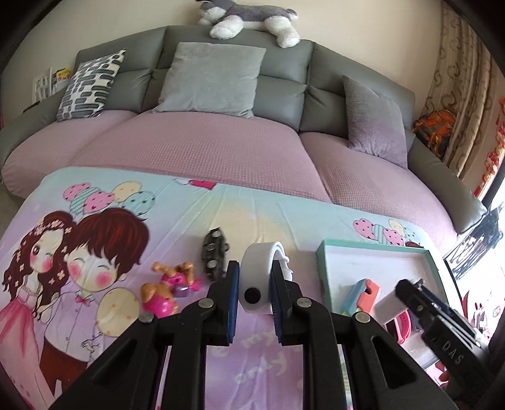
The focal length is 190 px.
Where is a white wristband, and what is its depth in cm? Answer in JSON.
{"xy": [257, 274], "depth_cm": 10.4}
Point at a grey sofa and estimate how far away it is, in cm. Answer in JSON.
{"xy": [284, 91], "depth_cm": 75.8}
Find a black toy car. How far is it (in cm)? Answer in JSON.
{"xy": [215, 254], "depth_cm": 22.6}
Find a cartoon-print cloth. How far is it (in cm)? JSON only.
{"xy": [132, 196], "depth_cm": 29.4}
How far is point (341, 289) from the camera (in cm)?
24.4
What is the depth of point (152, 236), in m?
0.25
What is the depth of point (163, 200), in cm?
30.4
